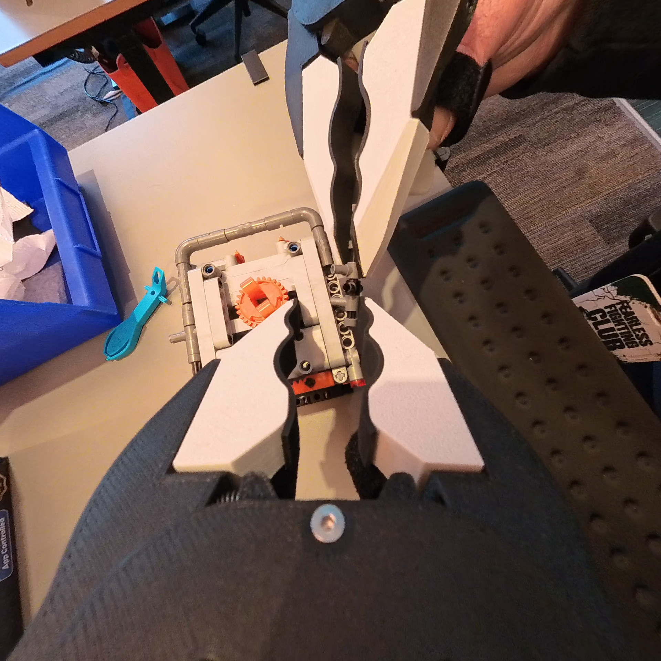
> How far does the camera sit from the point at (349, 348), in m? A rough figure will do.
0.14 m.
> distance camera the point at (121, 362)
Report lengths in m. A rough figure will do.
0.26 m.
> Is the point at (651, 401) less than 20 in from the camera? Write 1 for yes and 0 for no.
1
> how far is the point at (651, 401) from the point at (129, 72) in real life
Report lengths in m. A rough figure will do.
2.09 m.
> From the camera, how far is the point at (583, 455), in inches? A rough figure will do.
7 in.
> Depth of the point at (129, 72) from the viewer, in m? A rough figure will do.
1.33 m.
